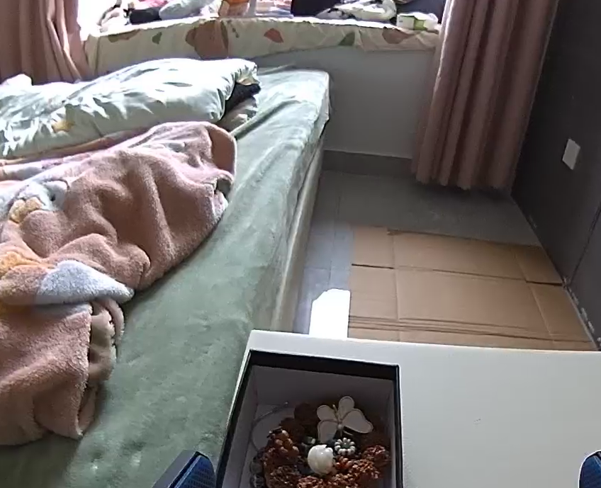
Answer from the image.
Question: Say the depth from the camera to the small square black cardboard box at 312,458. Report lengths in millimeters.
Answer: 239 mm

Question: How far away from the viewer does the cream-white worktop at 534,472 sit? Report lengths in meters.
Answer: 0.26 m

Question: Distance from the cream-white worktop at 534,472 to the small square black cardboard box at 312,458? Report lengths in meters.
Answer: 0.17 m

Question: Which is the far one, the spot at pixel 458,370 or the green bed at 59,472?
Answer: the spot at pixel 458,370

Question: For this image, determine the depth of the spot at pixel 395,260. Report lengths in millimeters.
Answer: 1317 mm

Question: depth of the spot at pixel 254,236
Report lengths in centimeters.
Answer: 56 cm

